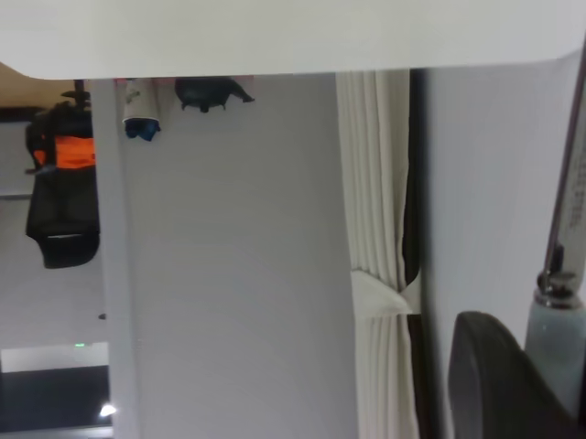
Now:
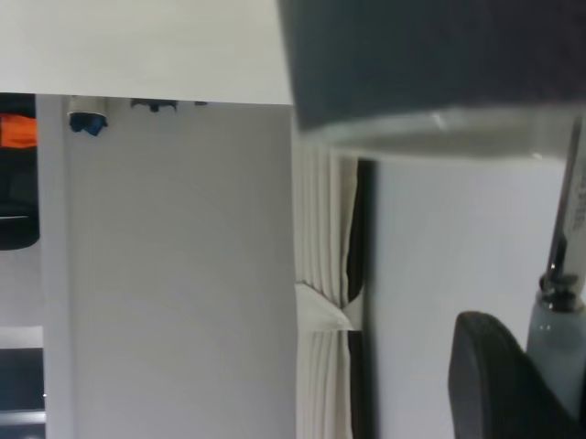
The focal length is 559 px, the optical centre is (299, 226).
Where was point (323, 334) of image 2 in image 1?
[382, 319]
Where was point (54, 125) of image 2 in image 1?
[110, 133]
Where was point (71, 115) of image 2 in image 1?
[126, 122]
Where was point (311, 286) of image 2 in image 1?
[367, 272]
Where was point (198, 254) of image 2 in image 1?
[252, 250]
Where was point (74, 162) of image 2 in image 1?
[131, 167]
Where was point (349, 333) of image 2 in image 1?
[408, 317]
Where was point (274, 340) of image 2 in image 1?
[331, 331]
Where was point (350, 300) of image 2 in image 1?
[407, 283]
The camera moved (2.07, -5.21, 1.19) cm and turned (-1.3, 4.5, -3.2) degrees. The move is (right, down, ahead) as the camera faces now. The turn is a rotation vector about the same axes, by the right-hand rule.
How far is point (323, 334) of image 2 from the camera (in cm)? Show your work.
Same point in image 1: (382, 319)
Lens distortion: small
With the camera's turn undone = (382, 319) rotated by (1.3, -4.5, 3.2) degrees = (332, 309)
Disparity in y = 309 - 334 = -25 px
Pixels from centre = 309 - 226 = 83 px
Depth = (focal length * move down - pixels from centre * move ahead) / disparity = (559 * (-5.21) - 83 * 1.19) / (-25) = (-2912.39 - 98.77) / (-25) = -3011.16 / (-25) = 120.4 cm
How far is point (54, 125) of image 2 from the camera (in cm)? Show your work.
Same point in image 1: (110, 133)
Lens distortion: small
With the camera's turn undone = (110, 133) rotated by (1.3, -4.5, 3.2) degrees = (65, 105)
Disparity in y = 105 - 125 = -20 px
Pixels from centre = 105 - 226 = -121 px
Depth = (focal length * move down - pixels from centre * move ahead) / disparity = (559 * (-5.21) - (-121) * 1.19) / (-20) = (-2912.39 - (-143.99)) / (-20) = -2768.4 / (-20) = 138.4 cm
